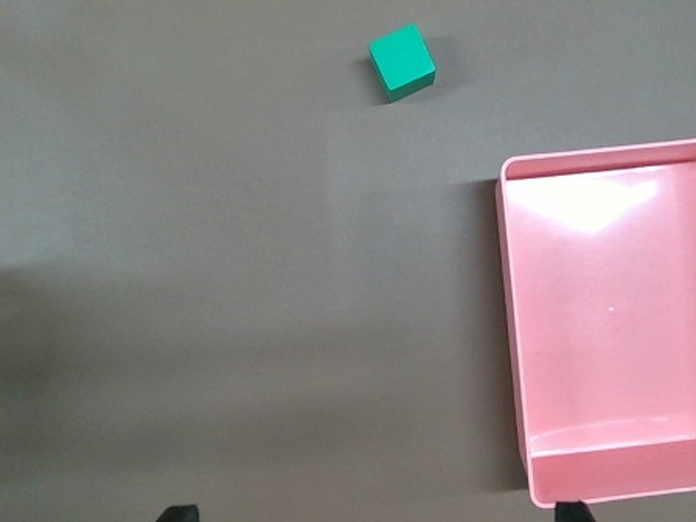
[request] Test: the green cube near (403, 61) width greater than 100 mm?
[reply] no
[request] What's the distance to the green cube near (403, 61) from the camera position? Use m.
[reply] 0.569 m
